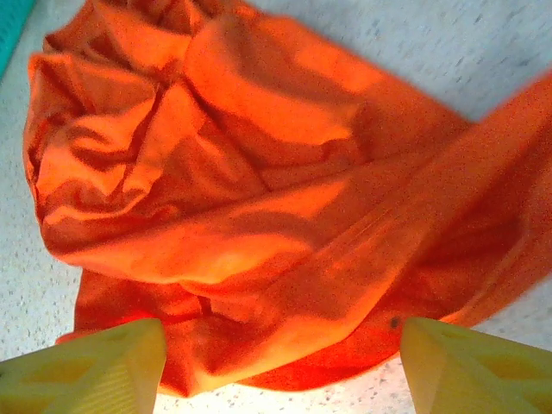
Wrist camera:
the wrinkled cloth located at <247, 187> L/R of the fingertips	left
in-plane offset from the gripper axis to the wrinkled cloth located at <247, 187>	left 0.9 inches, down 0.9 inches
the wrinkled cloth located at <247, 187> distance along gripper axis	6.5 inches
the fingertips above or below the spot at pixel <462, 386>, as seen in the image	above
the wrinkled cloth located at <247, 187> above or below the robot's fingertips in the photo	above
